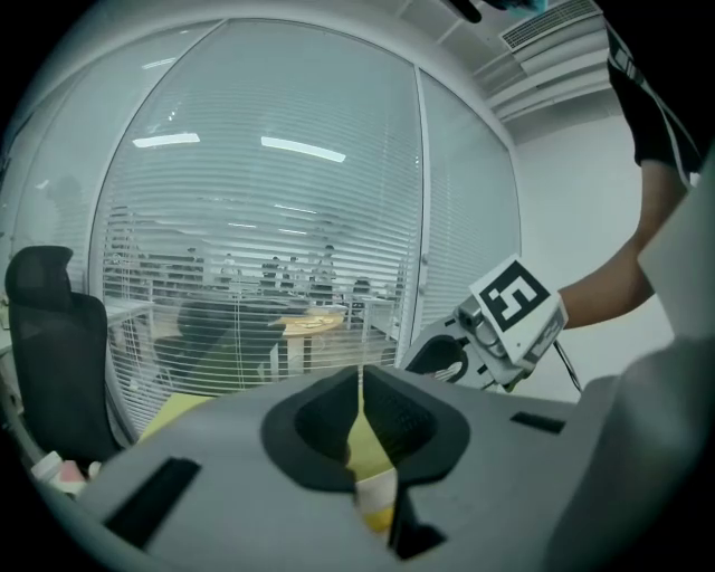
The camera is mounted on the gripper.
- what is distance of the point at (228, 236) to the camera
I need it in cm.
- about 34.2 cm
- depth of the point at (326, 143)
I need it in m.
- about 0.405 m
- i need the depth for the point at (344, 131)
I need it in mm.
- about 420 mm
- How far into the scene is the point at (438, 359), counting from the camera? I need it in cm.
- about 20.4 cm
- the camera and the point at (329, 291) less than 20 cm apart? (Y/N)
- N
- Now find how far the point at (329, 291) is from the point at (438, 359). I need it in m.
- about 0.324 m
